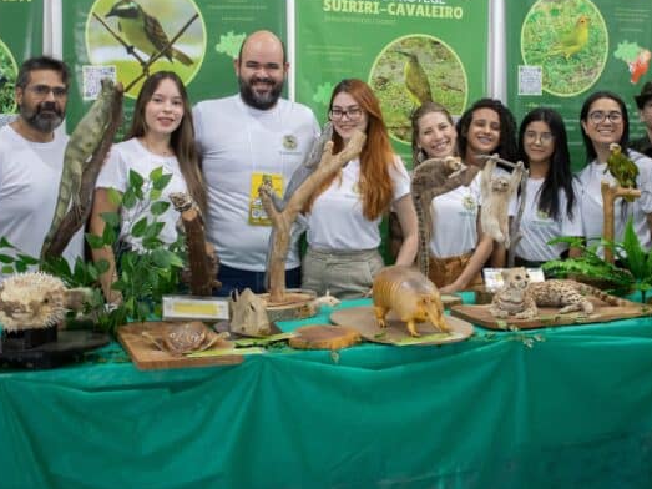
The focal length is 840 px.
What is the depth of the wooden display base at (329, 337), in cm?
220.7
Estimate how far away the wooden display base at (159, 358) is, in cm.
203.3
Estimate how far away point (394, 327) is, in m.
2.314
